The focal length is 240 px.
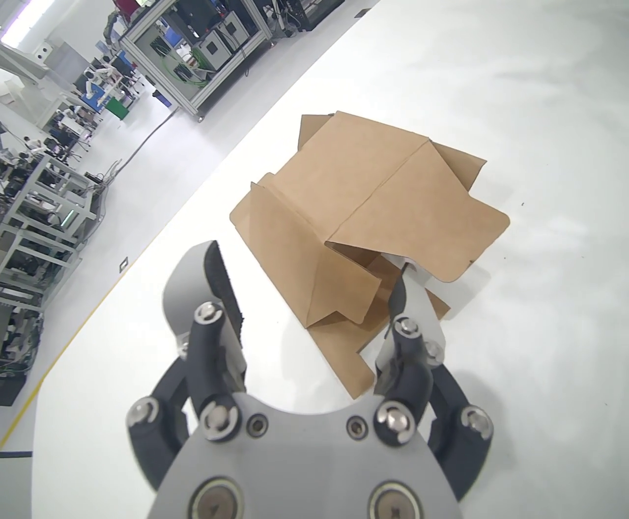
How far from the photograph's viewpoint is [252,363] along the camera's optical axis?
0.626 feet

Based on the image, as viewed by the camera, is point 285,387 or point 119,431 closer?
point 285,387

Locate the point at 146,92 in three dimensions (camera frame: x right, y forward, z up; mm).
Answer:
(-3668, 5062, 3884)

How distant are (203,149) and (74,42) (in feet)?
21.423

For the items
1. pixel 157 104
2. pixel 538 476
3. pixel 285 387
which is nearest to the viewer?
pixel 538 476

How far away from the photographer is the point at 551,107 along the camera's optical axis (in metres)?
0.151

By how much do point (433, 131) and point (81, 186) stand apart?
4.476 meters

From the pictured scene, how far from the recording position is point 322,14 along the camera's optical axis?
6.598 ft

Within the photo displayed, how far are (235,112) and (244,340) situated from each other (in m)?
2.397

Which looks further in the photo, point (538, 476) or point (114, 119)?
point (114, 119)

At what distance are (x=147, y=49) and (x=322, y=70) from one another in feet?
8.886

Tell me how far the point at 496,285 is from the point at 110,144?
6292mm

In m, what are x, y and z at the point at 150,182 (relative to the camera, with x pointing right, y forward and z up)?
(-1.660, 2.435, 0.846)

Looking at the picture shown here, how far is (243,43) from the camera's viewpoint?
2221 millimetres

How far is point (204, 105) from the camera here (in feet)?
8.407

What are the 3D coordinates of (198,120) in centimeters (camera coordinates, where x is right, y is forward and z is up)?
(-113.9, 241.3, 149.9)

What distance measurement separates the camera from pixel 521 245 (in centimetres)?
13.2

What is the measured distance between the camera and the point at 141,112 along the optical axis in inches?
169.33

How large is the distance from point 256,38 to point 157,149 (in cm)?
166.7

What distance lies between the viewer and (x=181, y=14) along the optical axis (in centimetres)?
219.4

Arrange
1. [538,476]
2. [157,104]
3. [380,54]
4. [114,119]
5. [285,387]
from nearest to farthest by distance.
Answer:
[538,476], [285,387], [380,54], [157,104], [114,119]

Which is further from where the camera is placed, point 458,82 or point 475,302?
point 458,82

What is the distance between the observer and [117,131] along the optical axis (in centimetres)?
468.6
